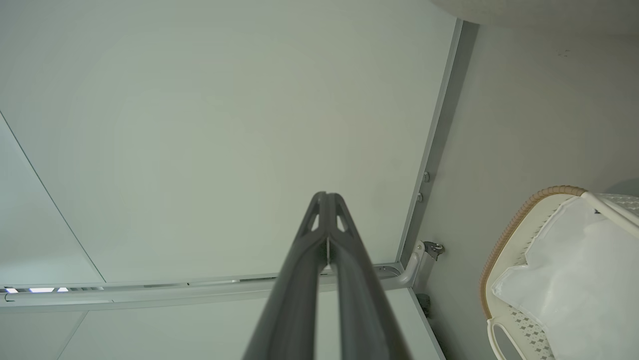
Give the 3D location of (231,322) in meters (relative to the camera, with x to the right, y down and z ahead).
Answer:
(-0.282, 0.468, 0.794)

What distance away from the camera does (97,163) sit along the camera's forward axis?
2.204ft

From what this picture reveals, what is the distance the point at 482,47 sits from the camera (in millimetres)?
620

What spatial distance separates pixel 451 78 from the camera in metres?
0.70

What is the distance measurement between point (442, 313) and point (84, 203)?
1214mm

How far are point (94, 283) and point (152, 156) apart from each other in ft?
2.03

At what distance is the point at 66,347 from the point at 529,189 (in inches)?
51.76

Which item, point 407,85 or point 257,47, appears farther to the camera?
point 407,85

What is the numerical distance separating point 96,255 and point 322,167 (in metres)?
0.85

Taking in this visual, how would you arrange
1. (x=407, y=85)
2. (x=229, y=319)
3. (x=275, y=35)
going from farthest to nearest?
(x=229, y=319), (x=407, y=85), (x=275, y=35)

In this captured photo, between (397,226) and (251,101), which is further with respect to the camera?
(397,226)

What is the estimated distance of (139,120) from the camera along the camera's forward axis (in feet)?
2.07

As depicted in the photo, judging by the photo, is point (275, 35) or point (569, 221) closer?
point (569, 221)

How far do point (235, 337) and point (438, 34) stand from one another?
3.407 ft

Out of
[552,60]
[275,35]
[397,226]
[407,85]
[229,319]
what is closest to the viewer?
[552,60]

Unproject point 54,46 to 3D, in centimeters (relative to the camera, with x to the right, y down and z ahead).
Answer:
(-60.7, -30.4, 52.7)

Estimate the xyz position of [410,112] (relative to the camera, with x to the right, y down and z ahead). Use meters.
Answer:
(0.268, -0.195, 0.715)

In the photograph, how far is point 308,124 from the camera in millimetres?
700

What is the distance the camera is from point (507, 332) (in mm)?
412

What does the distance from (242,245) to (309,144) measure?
45.0 cm

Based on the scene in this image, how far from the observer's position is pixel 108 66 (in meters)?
0.56

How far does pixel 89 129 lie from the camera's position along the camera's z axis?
62.4cm

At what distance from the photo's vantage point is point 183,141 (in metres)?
0.67
